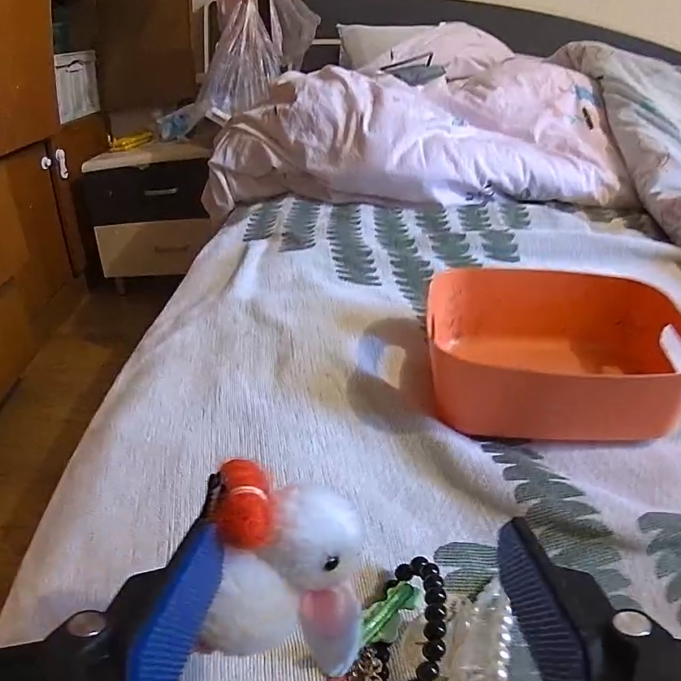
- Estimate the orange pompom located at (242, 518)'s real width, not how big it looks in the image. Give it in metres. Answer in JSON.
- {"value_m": 0.013}
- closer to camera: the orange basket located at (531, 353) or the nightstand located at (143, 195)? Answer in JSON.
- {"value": "orange basket"}
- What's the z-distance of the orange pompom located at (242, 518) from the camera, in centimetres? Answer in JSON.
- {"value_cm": 12.0}
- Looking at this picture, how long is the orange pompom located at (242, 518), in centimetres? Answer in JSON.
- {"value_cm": 2.3}
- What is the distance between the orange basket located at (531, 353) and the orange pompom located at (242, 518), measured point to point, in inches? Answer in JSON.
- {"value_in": 13.7}
